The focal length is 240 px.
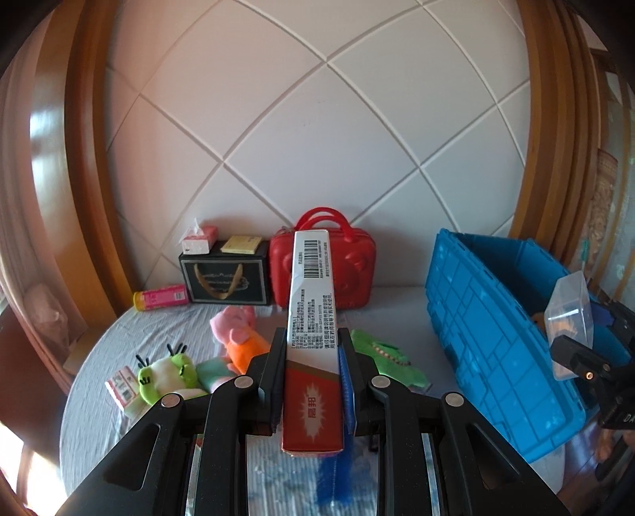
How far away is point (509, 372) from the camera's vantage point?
0.947ft

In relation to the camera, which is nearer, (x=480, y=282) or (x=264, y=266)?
(x=480, y=282)

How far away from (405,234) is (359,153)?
1.036 ft

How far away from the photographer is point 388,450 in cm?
5.0

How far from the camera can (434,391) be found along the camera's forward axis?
0.503 m

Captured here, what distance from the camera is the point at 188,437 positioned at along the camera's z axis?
6.1 centimetres

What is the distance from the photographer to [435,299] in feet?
1.981

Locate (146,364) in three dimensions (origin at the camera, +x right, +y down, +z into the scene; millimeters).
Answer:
(-470, 261, 534)

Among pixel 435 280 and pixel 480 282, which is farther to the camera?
pixel 435 280

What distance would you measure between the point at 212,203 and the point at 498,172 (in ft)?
3.324

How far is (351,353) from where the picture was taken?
96mm

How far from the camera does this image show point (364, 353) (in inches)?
19.61

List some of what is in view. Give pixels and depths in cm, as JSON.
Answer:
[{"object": "red case", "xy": [357, 257], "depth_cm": 64.9}, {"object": "long red-and-white carton", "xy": [314, 286], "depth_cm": 12.9}, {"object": "green frog plush", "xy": [166, 373], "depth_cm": 42.7}, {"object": "blue crate", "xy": [495, 317], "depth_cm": 35.0}, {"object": "green crocodile plush", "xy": [381, 353], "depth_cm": 49.3}, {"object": "pink tube", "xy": [160, 297], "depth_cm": 70.5}]

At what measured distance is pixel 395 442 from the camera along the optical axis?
0.170 feet

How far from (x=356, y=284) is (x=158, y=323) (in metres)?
0.643

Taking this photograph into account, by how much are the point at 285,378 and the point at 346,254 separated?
567 millimetres

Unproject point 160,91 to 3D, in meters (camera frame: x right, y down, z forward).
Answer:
(-0.479, -0.563, 0.493)

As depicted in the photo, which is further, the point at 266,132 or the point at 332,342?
the point at 266,132
